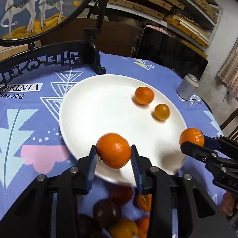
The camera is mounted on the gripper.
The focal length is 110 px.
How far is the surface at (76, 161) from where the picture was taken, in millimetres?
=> 155 mm
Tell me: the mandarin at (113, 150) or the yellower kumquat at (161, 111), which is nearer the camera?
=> The mandarin
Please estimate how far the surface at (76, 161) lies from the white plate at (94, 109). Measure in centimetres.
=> 10.6 cm
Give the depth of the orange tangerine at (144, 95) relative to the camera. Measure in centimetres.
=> 24.5 cm
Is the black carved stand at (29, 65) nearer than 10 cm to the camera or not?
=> No
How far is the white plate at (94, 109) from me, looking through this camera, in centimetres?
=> 22.1 cm
